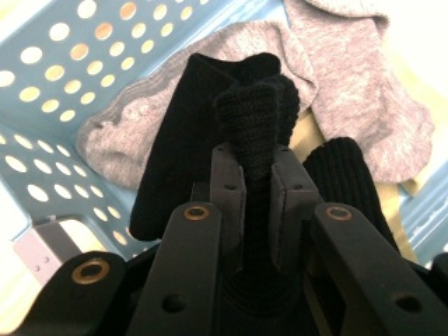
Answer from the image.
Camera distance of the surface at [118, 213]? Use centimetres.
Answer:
17.2 cm.
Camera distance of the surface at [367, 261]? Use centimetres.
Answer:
5.9 cm.
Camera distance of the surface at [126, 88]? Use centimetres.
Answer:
18.7 cm.
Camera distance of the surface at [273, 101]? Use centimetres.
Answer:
9.3 cm.
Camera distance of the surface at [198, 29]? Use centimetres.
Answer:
19.3 cm.
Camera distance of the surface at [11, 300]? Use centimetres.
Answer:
18.4 cm.
